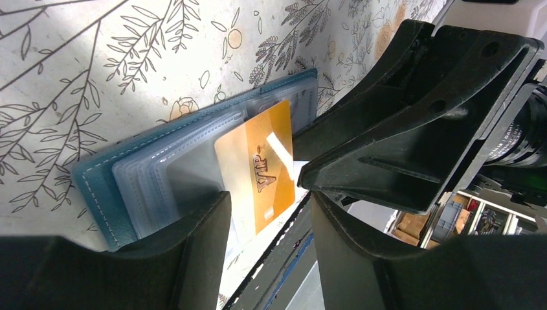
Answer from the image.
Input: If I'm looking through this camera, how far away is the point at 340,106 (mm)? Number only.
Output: 180
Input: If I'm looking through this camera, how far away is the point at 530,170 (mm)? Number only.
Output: 222
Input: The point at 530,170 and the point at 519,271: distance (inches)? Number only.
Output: 10.3
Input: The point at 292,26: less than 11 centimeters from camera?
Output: no
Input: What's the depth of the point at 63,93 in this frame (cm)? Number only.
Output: 9.0
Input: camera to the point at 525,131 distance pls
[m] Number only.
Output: 0.168
